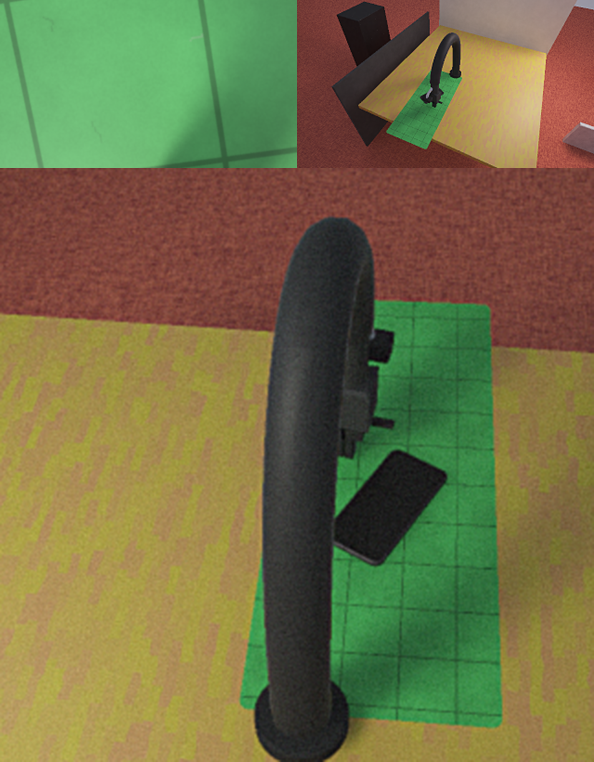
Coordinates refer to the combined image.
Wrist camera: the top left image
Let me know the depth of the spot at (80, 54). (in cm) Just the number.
11.7
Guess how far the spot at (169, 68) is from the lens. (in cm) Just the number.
11.2
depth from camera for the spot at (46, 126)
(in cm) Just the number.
12.1
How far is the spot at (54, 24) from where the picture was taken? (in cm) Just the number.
11.7
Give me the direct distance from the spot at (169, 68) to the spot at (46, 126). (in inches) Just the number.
1.6
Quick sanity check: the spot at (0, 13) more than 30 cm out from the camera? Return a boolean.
False
